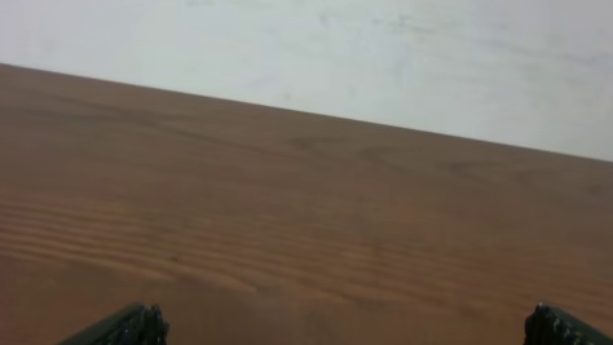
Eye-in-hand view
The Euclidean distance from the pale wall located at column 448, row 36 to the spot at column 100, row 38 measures 18.2 inches.
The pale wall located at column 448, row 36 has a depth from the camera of 21.5 inches.
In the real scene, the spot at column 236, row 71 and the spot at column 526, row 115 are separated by 16.7 inches, point to point.
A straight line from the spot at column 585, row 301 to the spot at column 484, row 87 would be 13.0 inches long.
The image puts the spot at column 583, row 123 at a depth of 23.2 inches.
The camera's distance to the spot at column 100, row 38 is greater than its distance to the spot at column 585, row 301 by 9.6 inches.
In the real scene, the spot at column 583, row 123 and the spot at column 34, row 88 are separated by 29.8 inches, point to point.
